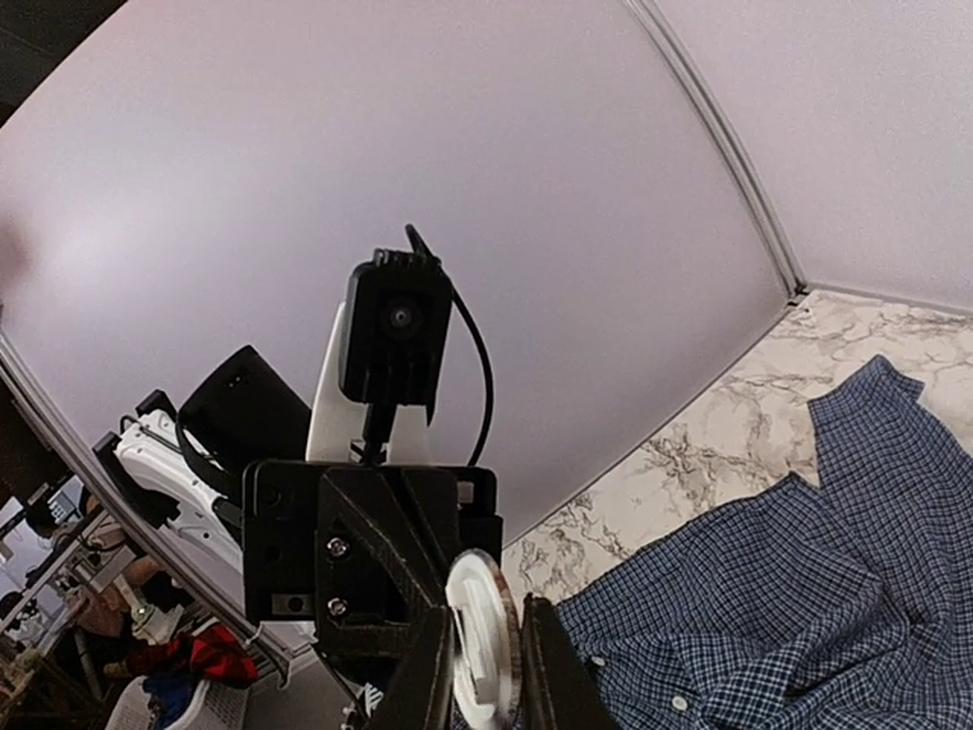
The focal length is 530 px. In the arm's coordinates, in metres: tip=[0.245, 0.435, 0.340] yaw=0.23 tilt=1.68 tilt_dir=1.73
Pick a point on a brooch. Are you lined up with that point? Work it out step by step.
Brooch: at (485, 639)
Spot straight below the gripper: (486, 632)
Offset right in the image ≈ -0.002 m
Offset up in the image ≈ 0.000 m
Image right, in the arm's axes = (cos(yaw), sin(yaw)) = (cos(0.23), sin(0.23)) = (0.974, 0.228)
Image up, in the arm's axes = (-sin(yaw), cos(yaw)) = (-0.228, 0.974)
Move = offset right × image right + offset up × image up = -0.002 × (0.974, 0.228) + 0.000 × (-0.228, 0.974) = (-0.002, 0.000) m
Target = tip + move = (0.245, 0.435) + (-0.002, 0.000) = (0.243, 0.435) m
Distance to move = √((-0.002)² + 0.000²) = 0.002 m
Lined up (within 0.02 m)? 0.002 < 0.02, so yes
